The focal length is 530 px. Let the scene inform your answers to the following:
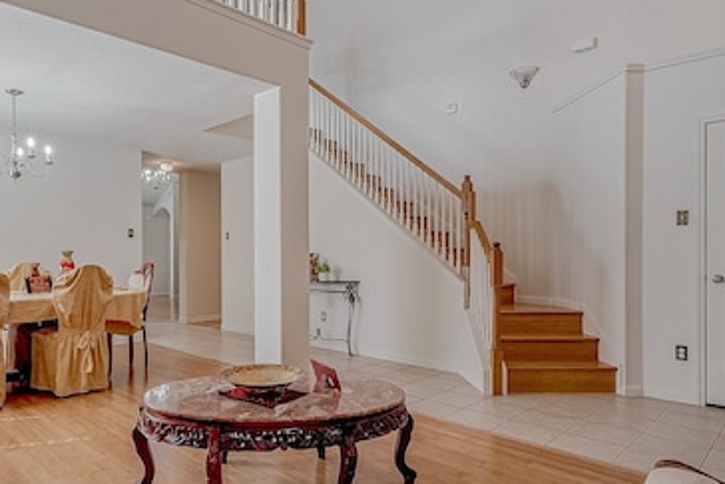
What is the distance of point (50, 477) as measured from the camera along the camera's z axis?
262 cm

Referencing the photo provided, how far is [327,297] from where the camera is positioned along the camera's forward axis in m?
6.48

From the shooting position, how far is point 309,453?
3144mm

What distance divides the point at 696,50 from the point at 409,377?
3.65 meters

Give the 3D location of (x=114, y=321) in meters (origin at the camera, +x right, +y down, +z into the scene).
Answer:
(-2.36, 0.76, 4.71)

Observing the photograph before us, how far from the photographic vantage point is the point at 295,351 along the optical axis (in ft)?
13.8

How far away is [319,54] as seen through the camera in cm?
861

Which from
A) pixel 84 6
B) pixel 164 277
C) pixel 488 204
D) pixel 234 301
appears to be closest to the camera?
pixel 84 6

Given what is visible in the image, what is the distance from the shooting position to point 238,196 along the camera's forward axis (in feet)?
25.6

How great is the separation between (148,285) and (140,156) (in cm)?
247

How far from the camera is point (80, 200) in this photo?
20.5 feet

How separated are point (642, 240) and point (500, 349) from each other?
58.6 inches

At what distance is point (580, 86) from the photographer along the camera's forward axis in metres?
5.80

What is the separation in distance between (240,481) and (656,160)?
4.14m

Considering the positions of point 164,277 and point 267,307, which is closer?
point 267,307

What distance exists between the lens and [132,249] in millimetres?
6783

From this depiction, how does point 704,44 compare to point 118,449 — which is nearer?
point 118,449

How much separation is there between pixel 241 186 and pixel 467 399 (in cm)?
475

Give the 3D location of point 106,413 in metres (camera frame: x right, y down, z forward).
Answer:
(-1.94, 1.29, 3.72)

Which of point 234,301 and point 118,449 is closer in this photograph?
point 118,449

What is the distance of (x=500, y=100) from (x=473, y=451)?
4382mm

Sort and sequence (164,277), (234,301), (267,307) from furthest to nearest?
(164,277), (234,301), (267,307)

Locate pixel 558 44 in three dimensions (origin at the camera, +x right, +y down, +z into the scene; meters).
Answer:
(2.03, -2.09, 6.00)
